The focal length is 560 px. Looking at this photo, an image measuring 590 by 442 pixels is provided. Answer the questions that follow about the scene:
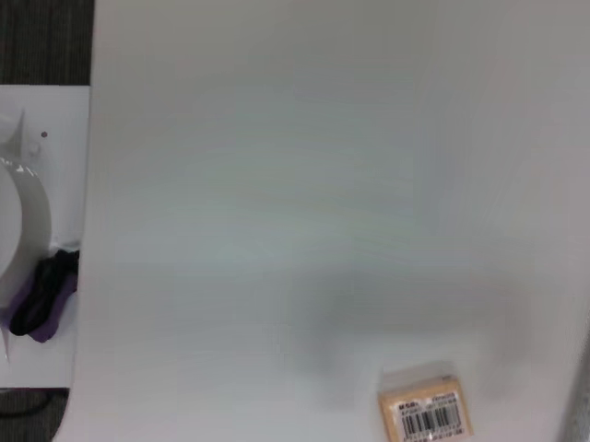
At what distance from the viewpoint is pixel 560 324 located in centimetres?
23.2

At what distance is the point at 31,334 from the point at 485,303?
59.5 centimetres

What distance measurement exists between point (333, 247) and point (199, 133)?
7.4cm

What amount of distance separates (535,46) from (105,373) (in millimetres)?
228

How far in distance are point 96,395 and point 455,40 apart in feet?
0.690

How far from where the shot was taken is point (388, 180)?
236 mm

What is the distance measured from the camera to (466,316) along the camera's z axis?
0.231 metres

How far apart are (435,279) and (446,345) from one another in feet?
0.089

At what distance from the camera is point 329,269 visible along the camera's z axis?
23.1 centimetres

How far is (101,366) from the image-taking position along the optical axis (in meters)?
0.222

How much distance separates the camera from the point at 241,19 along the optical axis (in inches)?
9.56

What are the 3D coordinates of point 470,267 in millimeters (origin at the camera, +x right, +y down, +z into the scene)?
(71, 19, 233)

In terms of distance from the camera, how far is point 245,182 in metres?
0.234

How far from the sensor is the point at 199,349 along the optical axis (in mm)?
225

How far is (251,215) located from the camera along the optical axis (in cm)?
23.2

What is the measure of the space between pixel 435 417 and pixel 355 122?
125 millimetres

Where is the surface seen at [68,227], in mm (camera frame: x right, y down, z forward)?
(-283, 7, 686)

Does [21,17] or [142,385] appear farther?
[21,17]

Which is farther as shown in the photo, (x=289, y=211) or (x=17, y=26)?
(x=17, y=26)

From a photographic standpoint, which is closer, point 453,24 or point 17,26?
point 453,24

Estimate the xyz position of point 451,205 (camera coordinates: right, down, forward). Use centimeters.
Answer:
(6.3, -0.7, 23.6)
